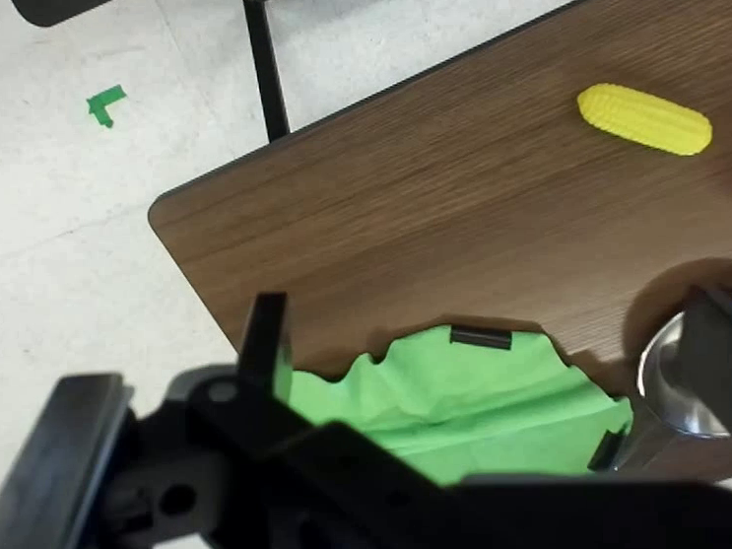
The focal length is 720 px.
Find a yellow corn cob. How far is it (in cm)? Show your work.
Location: (623, 110)
Endpoints: (577, 97), (711, 139)
Span in pixels = √((711 − 577)² + (139 − 97)²) = 140 px
Actual span ≈ 9.0 cm
Distance from the camera = focal length × actual span / span in pixels = 720 × 9.0 / 140 = 46.3 cm
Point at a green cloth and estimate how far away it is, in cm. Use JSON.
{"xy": [473, 409], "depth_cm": 62.0}
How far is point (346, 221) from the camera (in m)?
0.55
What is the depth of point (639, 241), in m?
0.53
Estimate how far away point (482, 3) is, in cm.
110.6
